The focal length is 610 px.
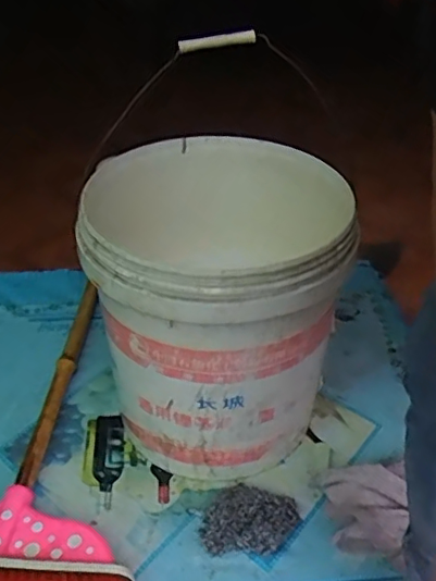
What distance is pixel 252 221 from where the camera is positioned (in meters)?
0.785

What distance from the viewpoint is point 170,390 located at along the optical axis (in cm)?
65.4

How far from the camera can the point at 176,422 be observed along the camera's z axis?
0.686 metres

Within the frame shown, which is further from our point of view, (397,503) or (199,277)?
(397,503)

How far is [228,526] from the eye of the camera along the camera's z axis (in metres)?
0.675

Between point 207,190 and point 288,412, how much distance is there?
29.4 cm

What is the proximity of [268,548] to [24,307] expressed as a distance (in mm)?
539

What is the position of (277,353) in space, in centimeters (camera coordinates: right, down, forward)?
(6.2, 6.4, 62.7)

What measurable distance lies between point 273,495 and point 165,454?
0.137 meters

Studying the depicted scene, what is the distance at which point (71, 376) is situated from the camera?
857 millimetres

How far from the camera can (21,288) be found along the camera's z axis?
3.281ft

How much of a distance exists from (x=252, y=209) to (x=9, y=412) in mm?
427

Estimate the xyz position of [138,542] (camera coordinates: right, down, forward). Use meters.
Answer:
(-0.088, 0.279, 0.683)

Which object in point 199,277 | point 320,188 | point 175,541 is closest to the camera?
point 199,277

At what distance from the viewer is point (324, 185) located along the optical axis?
2.512ft

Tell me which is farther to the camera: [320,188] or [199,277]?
[320,188]

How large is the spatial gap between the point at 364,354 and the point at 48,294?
0.515 m

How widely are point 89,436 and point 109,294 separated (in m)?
0.278

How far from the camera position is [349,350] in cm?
94.4

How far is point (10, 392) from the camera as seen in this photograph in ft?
2.804

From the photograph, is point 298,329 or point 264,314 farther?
point 298,329

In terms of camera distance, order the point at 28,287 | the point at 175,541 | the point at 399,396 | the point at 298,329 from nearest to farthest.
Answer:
the point at 298,329
the point at 175,541
the point at 399,396
the point at 28,287

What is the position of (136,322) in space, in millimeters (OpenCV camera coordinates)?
(-80, 31, 604)
